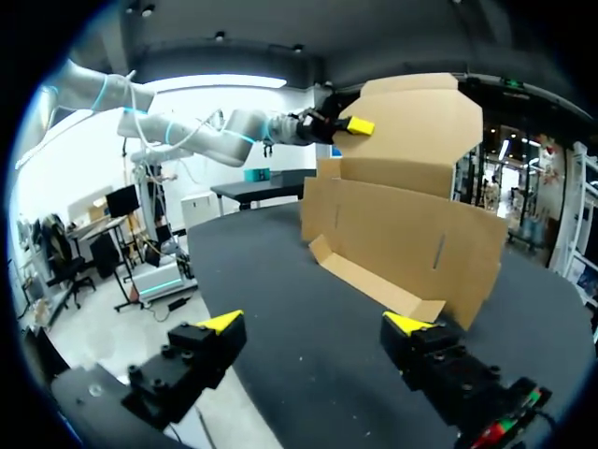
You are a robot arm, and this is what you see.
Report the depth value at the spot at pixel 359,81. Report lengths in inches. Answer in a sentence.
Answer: The camera sees the spot at pixel 359,81 at a depth of 107.5 in.
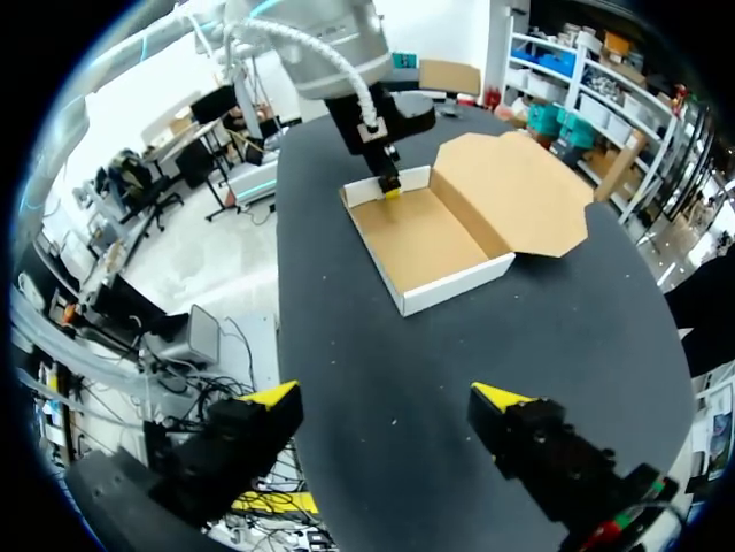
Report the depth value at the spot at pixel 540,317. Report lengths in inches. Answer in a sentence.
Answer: The camera sees the spot at pixel 540,317 at a depth of 9.7 in.
